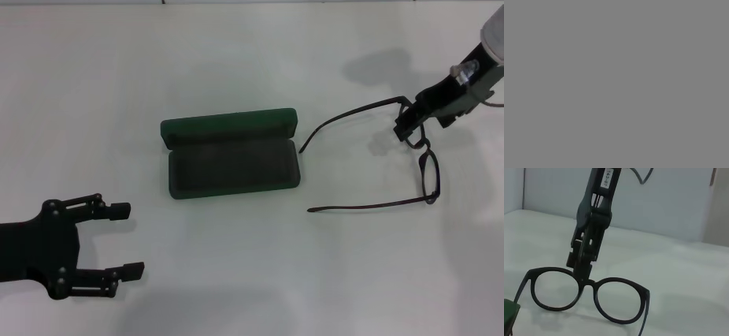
Next, the distance between pixel (x=601, y=250) and pixel (x=724, y=223). Give it in centimetres. Tell me briefly.
Answer: Estimated: 113 cm.
Next, the distance between pixel (x=692, y=312) and pixel (x=644, y=327). Give it in centimetres. Tell me briefly.
Answer: Estimated: 9 cm.
Next, the distance between pixel (x=643, y=279) and pixel (x=634, y=312). Give it in centimetres. Tell me briefly.
Answer: Estimated: 12 cm.
